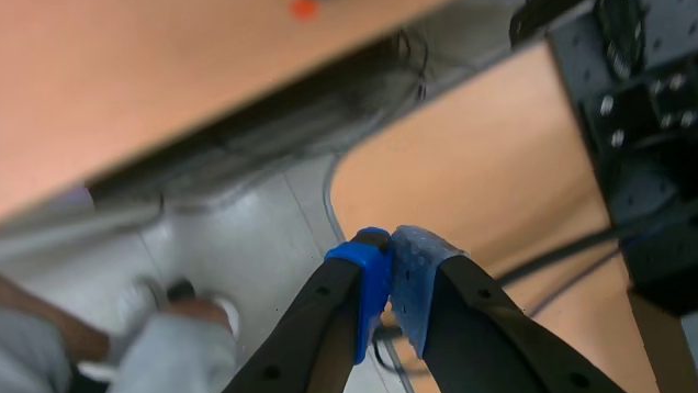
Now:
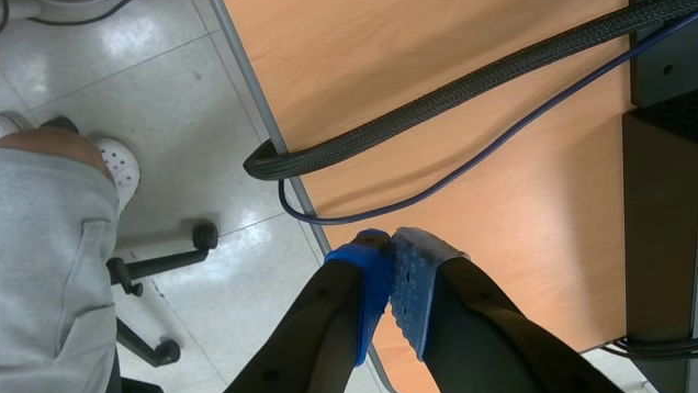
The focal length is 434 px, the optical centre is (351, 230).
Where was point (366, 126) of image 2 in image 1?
hidden
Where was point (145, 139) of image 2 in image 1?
[246, 296]
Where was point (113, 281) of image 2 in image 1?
out of view
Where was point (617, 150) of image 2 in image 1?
[629, 316]
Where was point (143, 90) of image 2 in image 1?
[248, 257]
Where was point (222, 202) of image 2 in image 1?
hidden
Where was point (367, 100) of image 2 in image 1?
hidden
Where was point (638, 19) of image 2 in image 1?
[612, 235]
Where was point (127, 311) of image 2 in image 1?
out of view
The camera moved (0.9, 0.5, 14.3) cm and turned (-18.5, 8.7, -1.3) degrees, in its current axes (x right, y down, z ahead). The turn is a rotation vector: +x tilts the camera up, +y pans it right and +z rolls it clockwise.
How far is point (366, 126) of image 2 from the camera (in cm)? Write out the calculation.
In image 1: hidden, so can't triangulate
Estimated depth ≈ 27.3 cm
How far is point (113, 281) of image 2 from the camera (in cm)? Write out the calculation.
In image 1: out of view, so can't triangulate
Estimated depth ≈ 79.9 cm
